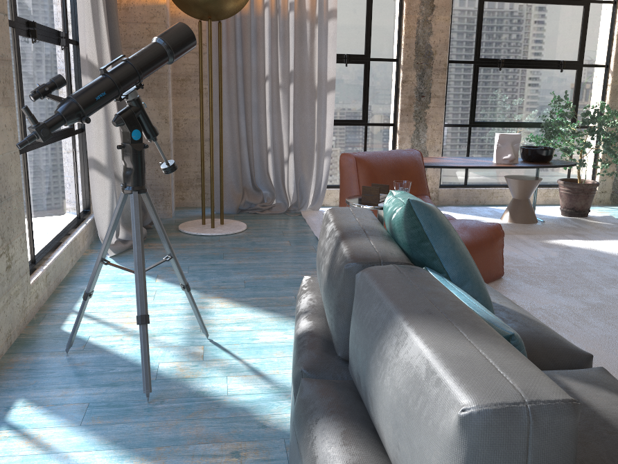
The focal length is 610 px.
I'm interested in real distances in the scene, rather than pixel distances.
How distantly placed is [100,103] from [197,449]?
126 cm

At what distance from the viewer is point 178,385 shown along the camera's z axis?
243 cm

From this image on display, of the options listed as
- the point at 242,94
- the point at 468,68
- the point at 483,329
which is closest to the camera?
the point at 483,329

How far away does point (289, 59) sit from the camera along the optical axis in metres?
5.67

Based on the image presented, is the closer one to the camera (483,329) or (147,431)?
(483,329)

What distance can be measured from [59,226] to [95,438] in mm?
2188

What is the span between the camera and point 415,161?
162 inches

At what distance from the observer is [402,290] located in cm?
148

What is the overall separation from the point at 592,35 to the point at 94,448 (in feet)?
20.3

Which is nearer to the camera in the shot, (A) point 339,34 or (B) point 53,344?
(B) point 53,344

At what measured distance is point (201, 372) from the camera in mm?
2553

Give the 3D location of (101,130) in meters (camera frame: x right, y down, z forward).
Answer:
(-1.36, -0.67, 4.03)

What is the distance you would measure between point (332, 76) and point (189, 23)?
139 centimetres

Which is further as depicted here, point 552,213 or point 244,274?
point 552,213

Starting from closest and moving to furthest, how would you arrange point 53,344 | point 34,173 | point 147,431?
point 147,431, point 53,344, point 34,173

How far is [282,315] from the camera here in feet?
10.5

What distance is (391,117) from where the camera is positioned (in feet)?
20.1

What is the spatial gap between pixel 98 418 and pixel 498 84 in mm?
5297

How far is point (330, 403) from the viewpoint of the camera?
61.6 inches

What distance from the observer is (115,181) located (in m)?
4.28

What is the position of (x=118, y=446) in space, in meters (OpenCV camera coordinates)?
(-0.62, 0.70, 2.02)

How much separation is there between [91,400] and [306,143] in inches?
148

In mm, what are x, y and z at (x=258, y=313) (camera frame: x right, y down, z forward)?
(-263, 425, 3227)
